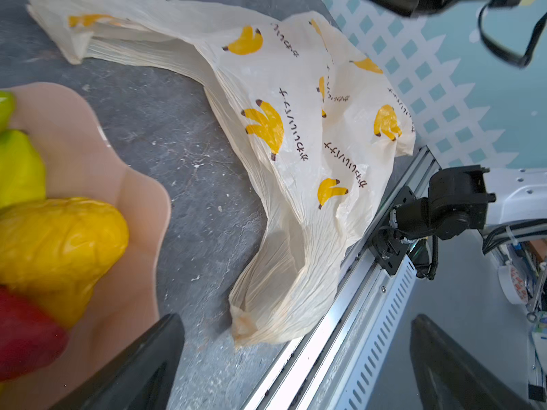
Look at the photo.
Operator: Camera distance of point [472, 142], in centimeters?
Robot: 52.2 cm
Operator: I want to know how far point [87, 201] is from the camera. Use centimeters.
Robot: 16.7 cm
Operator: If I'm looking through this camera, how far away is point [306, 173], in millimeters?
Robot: 261 mm
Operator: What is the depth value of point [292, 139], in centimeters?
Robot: 25.6 cm
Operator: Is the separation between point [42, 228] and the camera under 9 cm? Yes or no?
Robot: No
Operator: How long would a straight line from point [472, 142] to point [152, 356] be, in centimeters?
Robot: 72.0 cm
